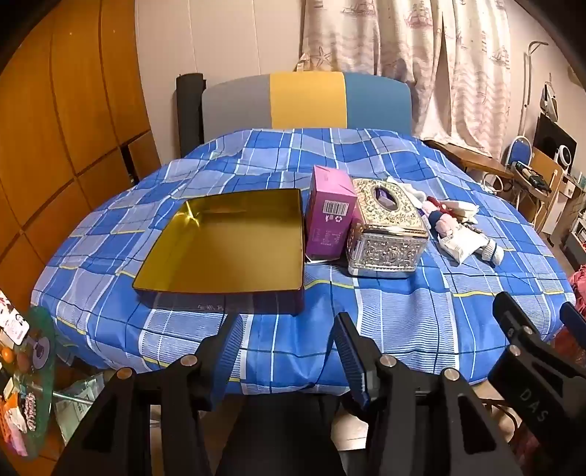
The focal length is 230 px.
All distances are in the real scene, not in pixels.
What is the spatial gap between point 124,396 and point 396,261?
35.0 centimetres

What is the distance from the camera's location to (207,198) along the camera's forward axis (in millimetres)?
501

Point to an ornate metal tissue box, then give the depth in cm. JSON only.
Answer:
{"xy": [389, 231], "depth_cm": 29.6}

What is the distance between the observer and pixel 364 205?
33.0 centimetres

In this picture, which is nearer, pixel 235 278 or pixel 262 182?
pixel 235 278

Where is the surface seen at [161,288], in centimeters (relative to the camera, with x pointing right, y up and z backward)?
(-23.7, -8.7, -35.2)

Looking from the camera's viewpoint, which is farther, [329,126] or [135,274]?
[329,126]

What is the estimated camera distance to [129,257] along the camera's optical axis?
16.76 inches

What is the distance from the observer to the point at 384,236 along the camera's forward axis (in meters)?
0.297

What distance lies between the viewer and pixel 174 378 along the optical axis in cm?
6.0

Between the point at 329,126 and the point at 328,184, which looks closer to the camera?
the point at 328,184

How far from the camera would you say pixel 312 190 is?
1.099ft

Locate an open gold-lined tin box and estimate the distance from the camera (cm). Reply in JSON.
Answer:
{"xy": [226, 246], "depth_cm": 42.7}

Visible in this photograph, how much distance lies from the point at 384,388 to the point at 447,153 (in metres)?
1.302

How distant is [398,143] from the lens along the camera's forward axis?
78.8 cm

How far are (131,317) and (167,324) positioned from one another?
85 millimetres

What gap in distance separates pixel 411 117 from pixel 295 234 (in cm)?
116.4

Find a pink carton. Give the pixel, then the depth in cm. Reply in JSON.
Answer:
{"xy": [330, 216], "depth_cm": 32.2}

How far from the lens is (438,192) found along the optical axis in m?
0.589

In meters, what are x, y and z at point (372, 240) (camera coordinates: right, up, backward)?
(0.111, -0.003, -0.305)
